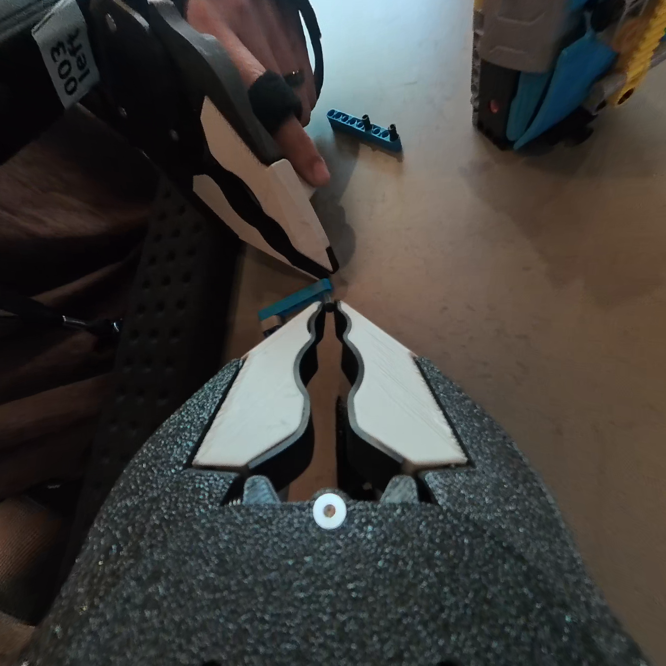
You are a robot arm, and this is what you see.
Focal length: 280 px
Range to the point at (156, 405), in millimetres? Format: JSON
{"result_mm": 191}
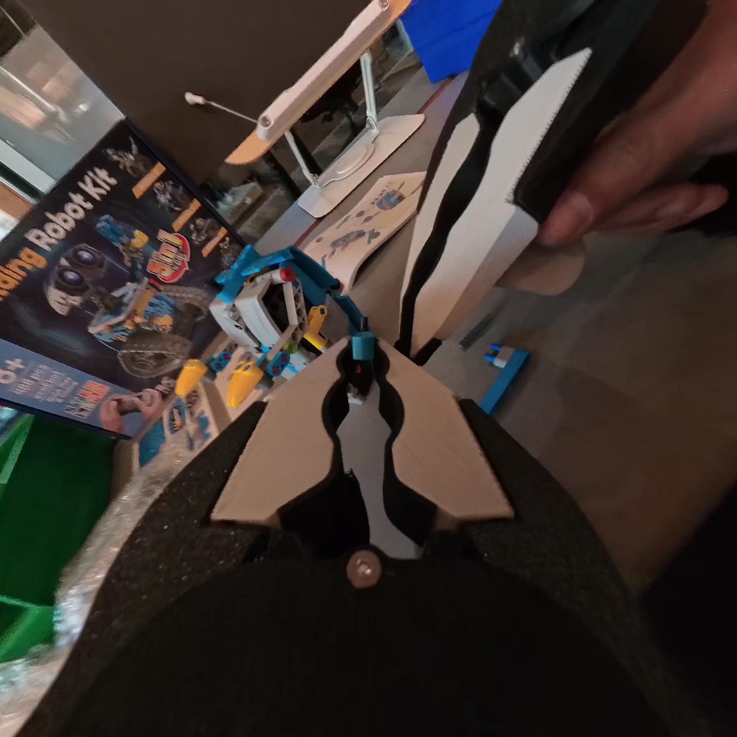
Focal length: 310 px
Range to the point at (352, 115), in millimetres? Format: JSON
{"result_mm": 2391}
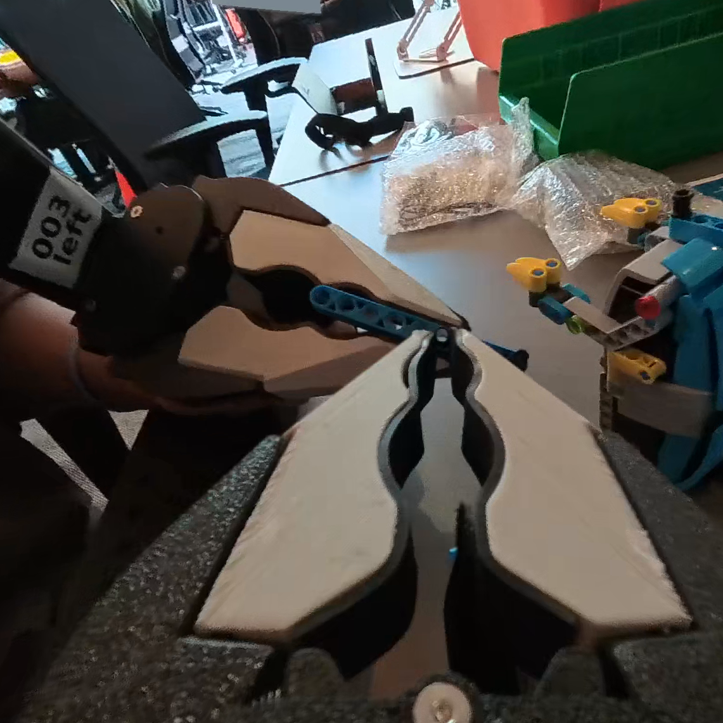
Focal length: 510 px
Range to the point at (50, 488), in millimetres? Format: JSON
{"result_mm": 384}
